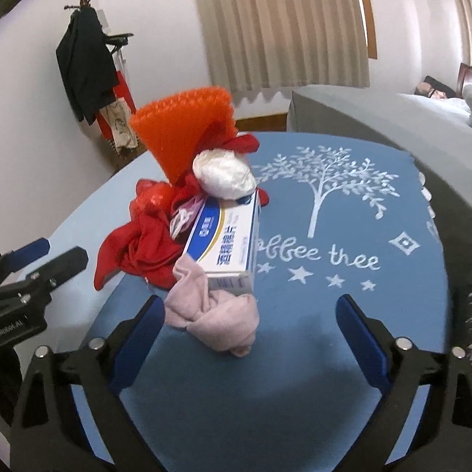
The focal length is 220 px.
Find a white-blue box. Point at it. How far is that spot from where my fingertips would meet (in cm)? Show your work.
Where the fingertips would meet: at (253, 300), depth ≈ 12.9 cm
White-blue box: at (225, 247), depth ≈ 16.6 cm
Ahead = object depth - fingertip depth = 16.6 - 12.9 = 3.7 cm
Right of the fingertips ≈ -2.1 cm
Down from the fingertips ≈ -3.0 cm
Distance = √(ahead² + right² + down²) = √(3.7² + (-2.1)² + (-3.0)²) = 5.2 cm
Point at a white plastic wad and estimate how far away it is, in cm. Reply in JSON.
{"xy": [225, 174], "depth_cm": 17.7}
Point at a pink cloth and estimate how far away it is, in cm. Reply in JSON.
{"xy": [214, 316], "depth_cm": 12.3}
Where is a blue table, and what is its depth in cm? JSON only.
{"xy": [304, 369], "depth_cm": 12.1}
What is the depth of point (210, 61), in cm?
145.5
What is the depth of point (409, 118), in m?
0.65
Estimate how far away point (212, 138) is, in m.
0.19
